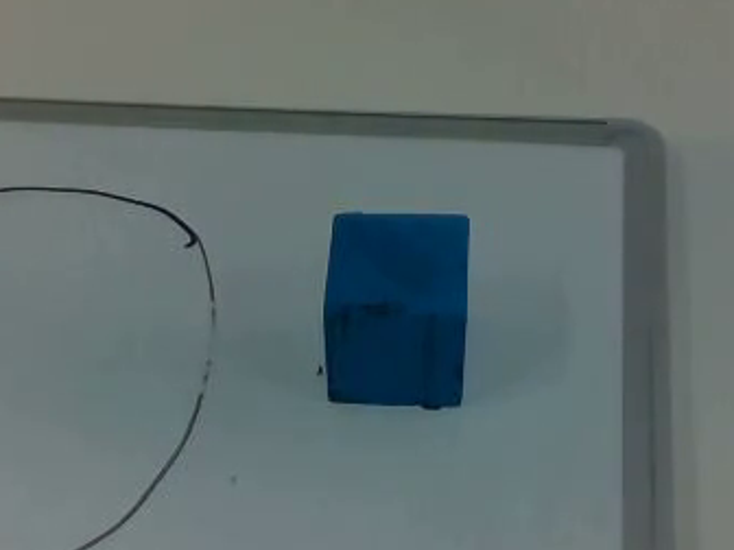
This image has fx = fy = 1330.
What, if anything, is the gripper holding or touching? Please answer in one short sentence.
No gripper can be seen in the photo, so nothing is seen being held or touched by one.

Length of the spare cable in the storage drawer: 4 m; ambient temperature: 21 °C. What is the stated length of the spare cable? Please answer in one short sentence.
The stated length of the spare cable is 4 m.

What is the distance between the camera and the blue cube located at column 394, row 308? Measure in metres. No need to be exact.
0.44

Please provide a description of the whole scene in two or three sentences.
A blue block with dark marks rests on a white board that has a grey frame with a rounded corner. A dark curved line is drawn on the board to the left of the block. A plain, pale surface is visible beyond the frame.

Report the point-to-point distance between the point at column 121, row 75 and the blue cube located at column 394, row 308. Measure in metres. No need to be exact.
0.25

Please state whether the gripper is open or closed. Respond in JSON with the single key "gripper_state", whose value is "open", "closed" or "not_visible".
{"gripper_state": "not_visible"}

